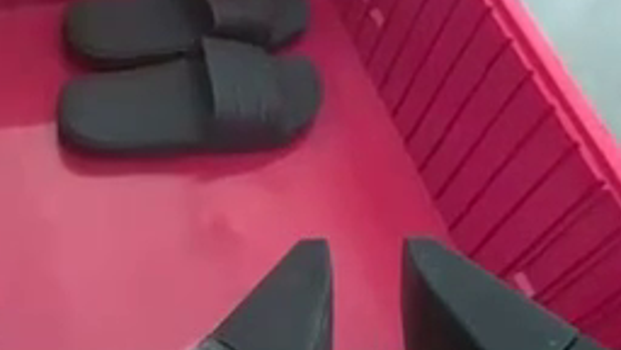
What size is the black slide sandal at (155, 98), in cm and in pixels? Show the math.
Real size: about 23.4 cm
Endpoints: (58, 102), (320, 92)
Size in pixels = sqrt((320 - 58)^2 + (102 - 92)^2) = 262 px
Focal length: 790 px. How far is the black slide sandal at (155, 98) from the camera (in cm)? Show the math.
Distance = focal length * real size / size in pixels = 790 * 23.4 / 262 = 70.6 cm
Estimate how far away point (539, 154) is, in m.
0.58
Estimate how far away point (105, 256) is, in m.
0.62
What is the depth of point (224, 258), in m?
0.65
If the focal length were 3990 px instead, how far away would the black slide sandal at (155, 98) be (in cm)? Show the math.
Distance = focal length * real size / size in pixels = 3990 * 23.4 / 262 = 356.4 cm
